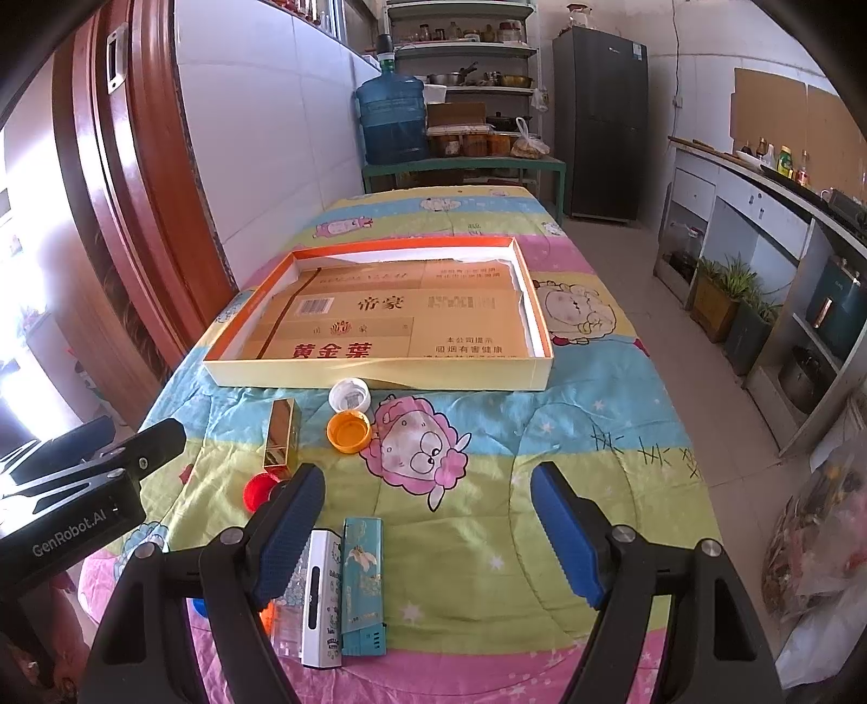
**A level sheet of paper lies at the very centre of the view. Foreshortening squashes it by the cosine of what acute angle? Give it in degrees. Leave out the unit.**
50

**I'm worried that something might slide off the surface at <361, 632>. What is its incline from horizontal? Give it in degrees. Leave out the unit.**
5

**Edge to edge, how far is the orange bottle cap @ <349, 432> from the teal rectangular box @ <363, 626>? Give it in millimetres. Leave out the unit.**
51

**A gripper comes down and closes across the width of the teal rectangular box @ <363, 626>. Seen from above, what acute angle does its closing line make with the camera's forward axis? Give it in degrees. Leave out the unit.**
87

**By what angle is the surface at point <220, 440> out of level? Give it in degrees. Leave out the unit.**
0

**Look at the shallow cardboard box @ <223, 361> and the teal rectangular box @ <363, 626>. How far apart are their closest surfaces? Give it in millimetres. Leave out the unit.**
104

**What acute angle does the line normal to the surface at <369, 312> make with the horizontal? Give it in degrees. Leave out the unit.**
84

